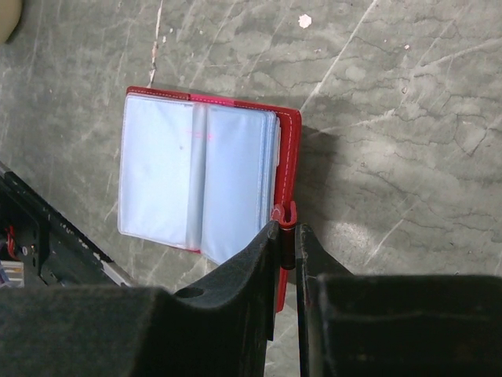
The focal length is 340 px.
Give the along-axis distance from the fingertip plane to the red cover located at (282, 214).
roughly 0.018 m

